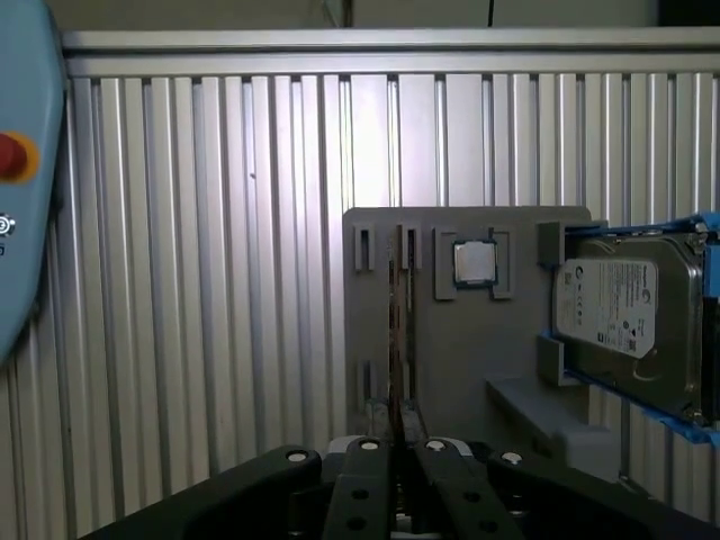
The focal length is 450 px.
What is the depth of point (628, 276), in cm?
26.9
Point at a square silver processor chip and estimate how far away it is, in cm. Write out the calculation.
Position in the image: (476, 261)
Edges: (475, 241), (475, 285)
Size in pixels = 285 - 241 = 44 px
Physical size ≈ 3.5 cm
Distance from the camera = focal length × physical size / size in pixels = 450 × 3.5 / 44 = 35.8 cm
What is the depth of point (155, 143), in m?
0.354
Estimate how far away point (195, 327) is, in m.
0.361
